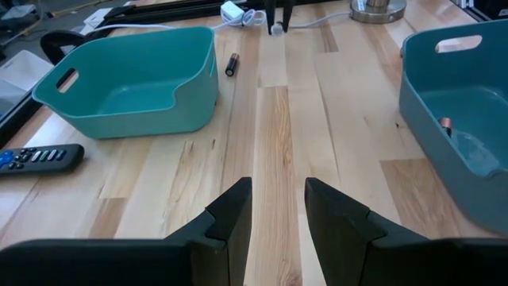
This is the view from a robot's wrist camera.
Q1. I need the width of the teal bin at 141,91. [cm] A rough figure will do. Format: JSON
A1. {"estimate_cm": 21}

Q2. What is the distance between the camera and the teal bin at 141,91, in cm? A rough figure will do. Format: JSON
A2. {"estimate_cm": 40}

